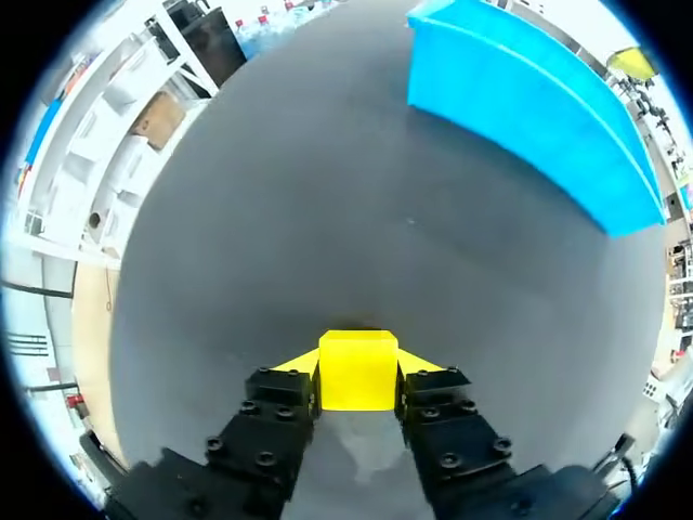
[request] How far away does the yellow cube at (357,365) sit from the point where this was shot (centimetres)? Format: JSON
[reply] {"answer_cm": 8.7}
[request] Looking at this photo, what's the depth of the spot at pixel (440,121) (centimetres)? Format: JSON
[reply] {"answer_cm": 13.0}
[request] I want to know how far the spot at pixel (441,79) is from the camera. Use centimetres. Format: JSON
[reply] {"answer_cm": 9.1}
[request] How far away from the viewer does the spot at pixel (448,103) sit (centimetres)? Format: JSON
[reply] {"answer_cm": 10.7}
[request] Estimate the distance between the camera and the spot at pixel (337,416). Use centimetres. Format: JSON
[reply] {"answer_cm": 10.6}
[request] Tell me the distance between the yellow cube at (357,365) and the spot at pixel (440,121). Use centimetres. Format: JSON
[reply] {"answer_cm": 15.9}
[request] Has the spot at pixel (437,395) got more than 10 cm of space between it and the camera? Format: JSON
[reply] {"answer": false}
